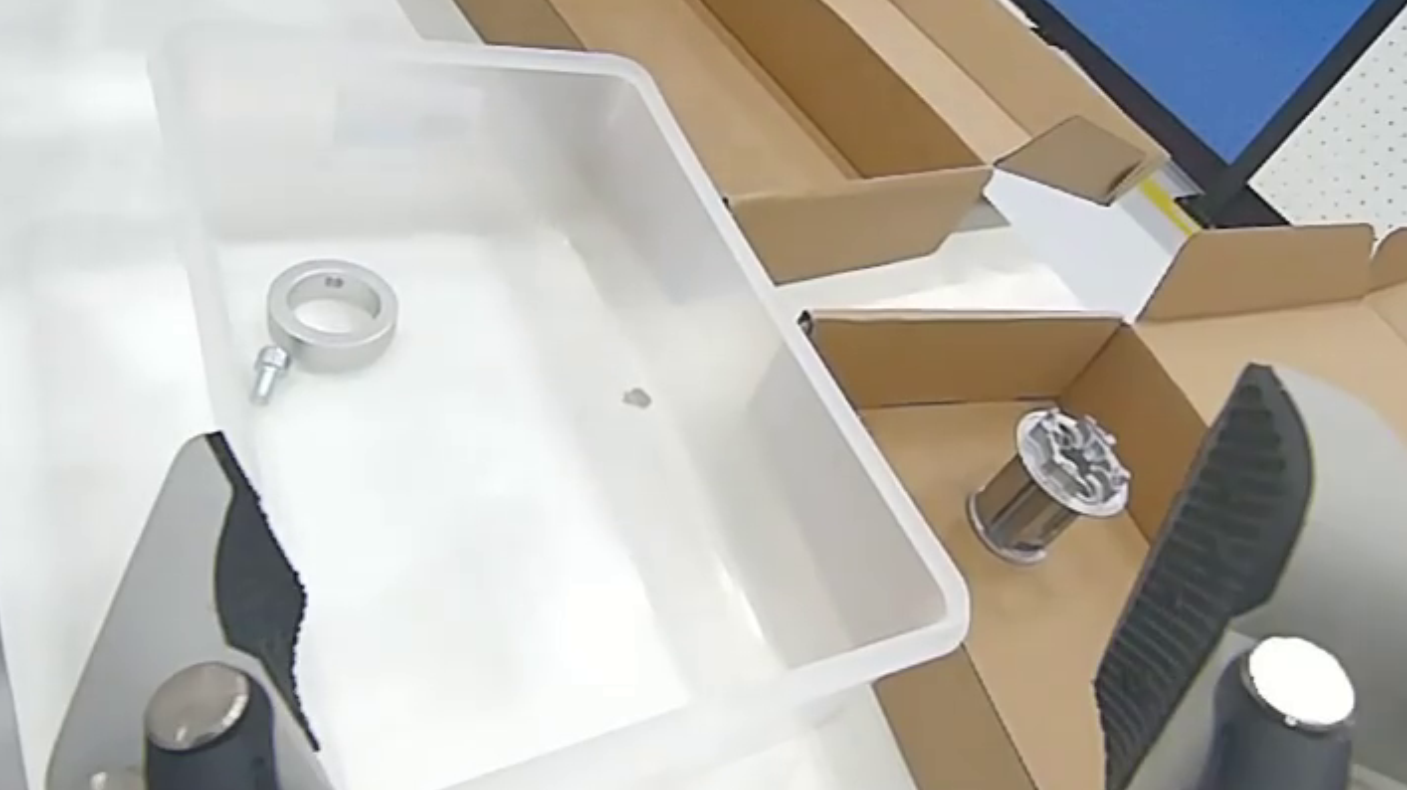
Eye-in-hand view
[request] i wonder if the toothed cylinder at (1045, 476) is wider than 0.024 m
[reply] yes
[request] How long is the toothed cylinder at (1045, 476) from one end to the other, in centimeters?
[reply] 7 cm
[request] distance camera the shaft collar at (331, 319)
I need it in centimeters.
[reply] 39 cm
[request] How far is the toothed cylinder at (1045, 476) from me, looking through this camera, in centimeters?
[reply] 42 cm
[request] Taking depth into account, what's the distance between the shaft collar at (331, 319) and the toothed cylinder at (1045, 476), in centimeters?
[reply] 30 cm
